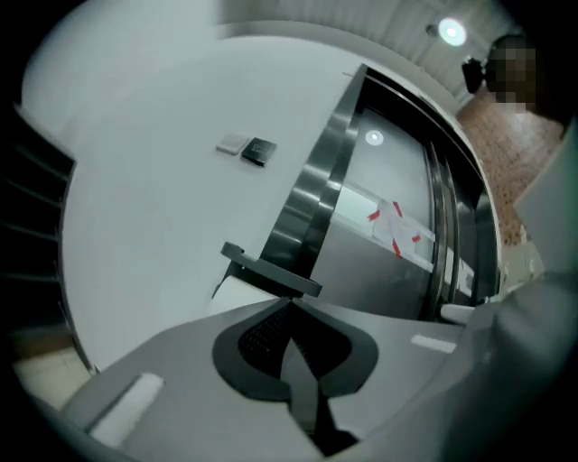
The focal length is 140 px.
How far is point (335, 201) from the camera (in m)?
0.571
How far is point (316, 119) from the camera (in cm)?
45.0
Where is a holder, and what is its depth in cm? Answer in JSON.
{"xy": [271, 275], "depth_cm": 19.4}
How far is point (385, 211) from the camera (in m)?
0.597
